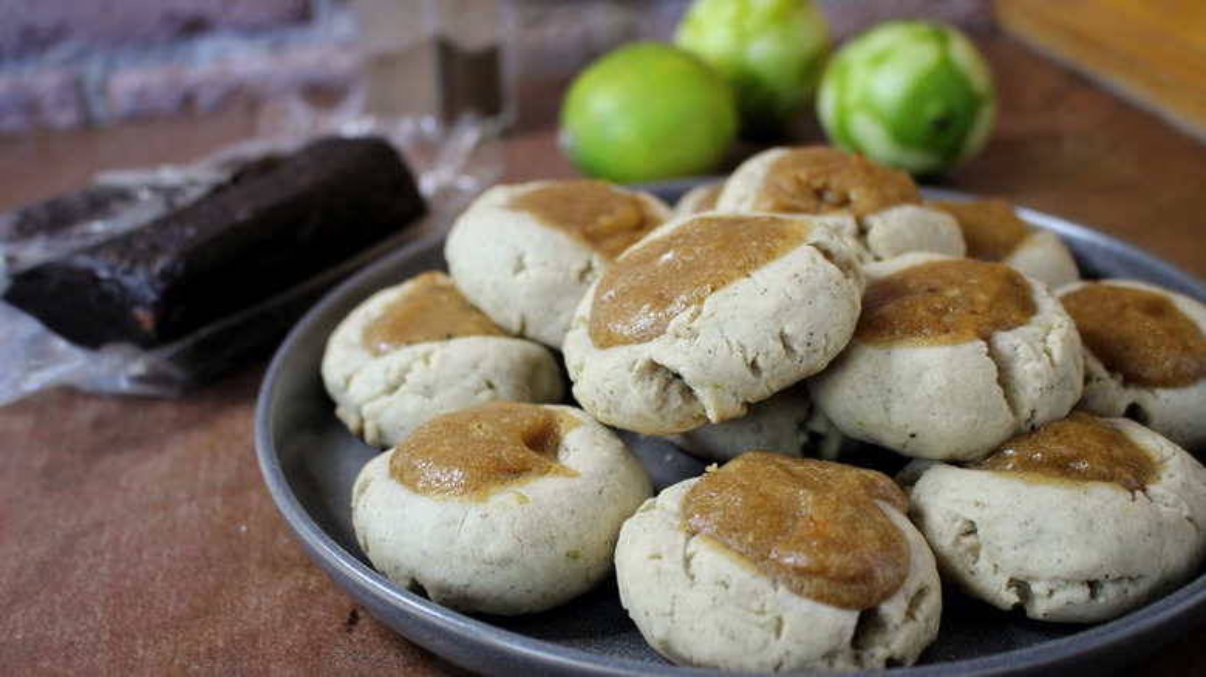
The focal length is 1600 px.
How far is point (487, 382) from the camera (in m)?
0.317
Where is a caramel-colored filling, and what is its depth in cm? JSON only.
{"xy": [806, 524], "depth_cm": 25.6}
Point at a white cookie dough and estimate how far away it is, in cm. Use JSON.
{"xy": [758, 606], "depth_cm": 25.0}
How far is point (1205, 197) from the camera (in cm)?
46.9
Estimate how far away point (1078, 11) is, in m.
0.591
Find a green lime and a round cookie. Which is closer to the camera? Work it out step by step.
Green lime: pixel (647, 115), depth: about 46.9 cm
Round cookie: pixel (780, 569), depth: about 25.1 cm
Comparison: 25.1 < 46.9
Answer: round cookie
